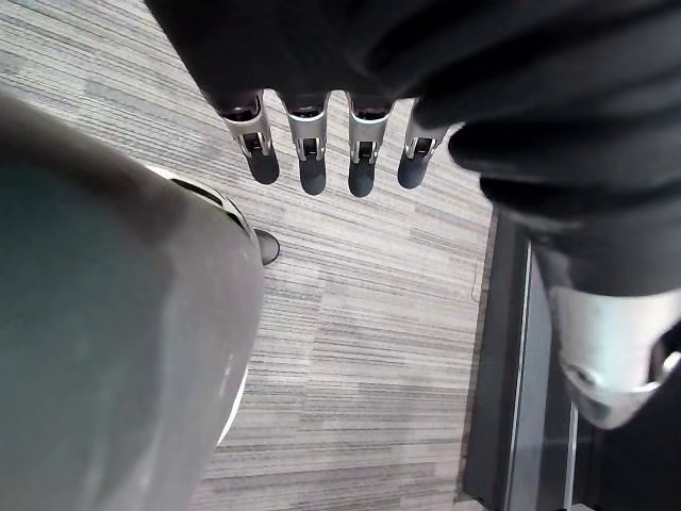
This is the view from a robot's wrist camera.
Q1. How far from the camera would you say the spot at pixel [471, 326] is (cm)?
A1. 82.3 centimetres

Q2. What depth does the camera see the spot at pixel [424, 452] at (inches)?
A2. 29.9 inches

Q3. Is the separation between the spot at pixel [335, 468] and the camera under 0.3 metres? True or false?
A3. false

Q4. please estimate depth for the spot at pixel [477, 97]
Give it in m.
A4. 0.062 metres

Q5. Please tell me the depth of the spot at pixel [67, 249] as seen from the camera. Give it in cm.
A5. 7.8 centimetres

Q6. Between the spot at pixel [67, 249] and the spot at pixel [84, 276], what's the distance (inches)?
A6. 0.3 inches

